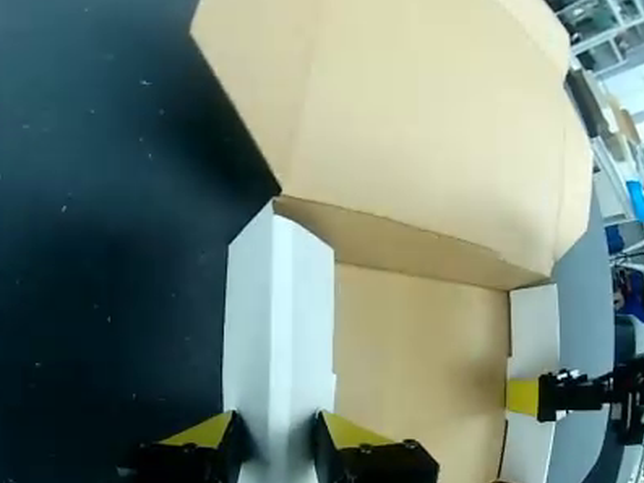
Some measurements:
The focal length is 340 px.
Q: What's the distance from my viewpoint to the spot at (185, 414), in cm? Format: JSON
A: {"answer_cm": 10.0}
Q: What's nearer the camera in this picture, the spot at (31, 299) or the spot at (531, 393)? Format: JSON
A: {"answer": "spot at (31, 299)"}
Q: Estimate, in the real 3D scene, the distance from the spot at (419, 370) to the spot at (31, 299). Answer in cm. Format: JSON
A: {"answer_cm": 17.2}
